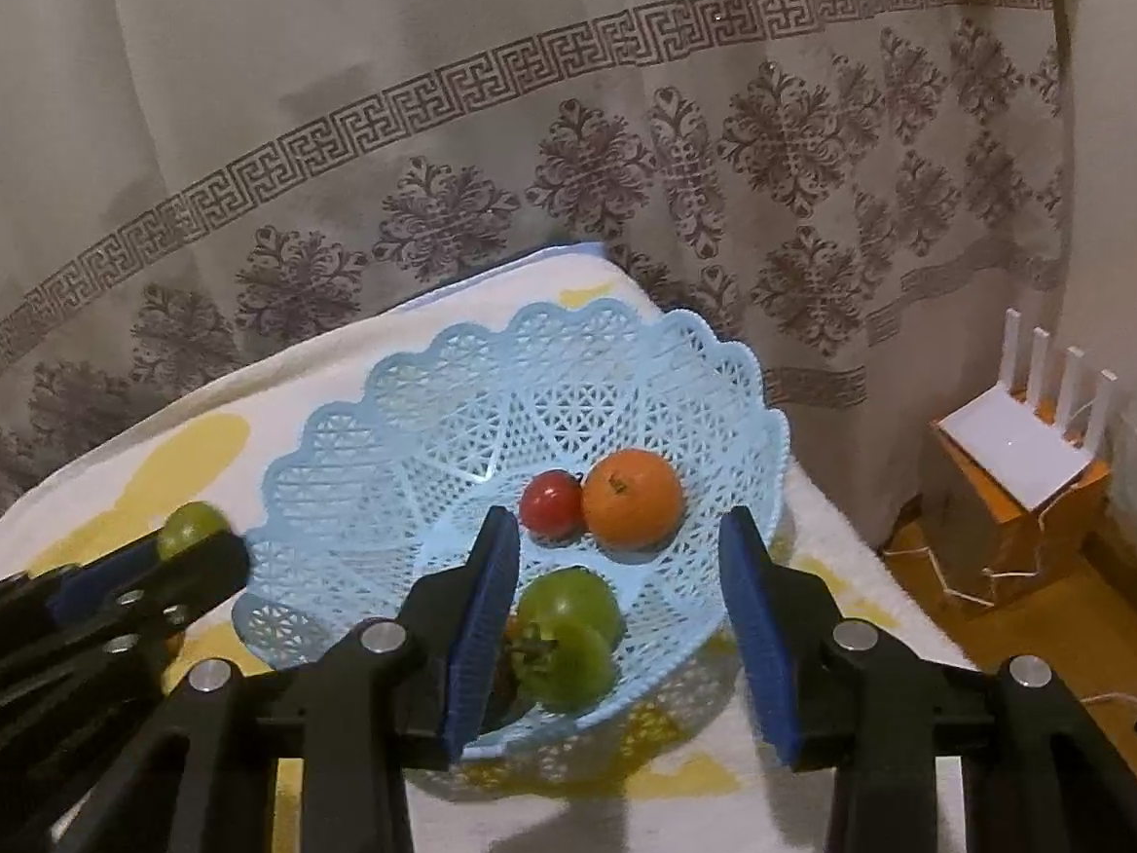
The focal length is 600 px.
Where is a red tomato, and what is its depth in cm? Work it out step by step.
Pixel: (552, 499)
Edge pixels: (550, 471), (550, 539)
Apparent size = 539 - 471 = 68 px
Real size ~ 2.8 cm
Depth = focal length * real size / apparent size = 600 * 2.8 / 68 = 24.7 cm
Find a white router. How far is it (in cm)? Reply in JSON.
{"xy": [1034, 459], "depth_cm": 70.1}
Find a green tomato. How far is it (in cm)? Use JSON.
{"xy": [195, 520], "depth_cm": 14.4}
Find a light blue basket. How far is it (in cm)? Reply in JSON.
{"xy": [385, 494], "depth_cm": 26.4}
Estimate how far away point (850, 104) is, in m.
0.531
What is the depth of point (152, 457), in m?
0.415
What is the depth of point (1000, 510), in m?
0.684
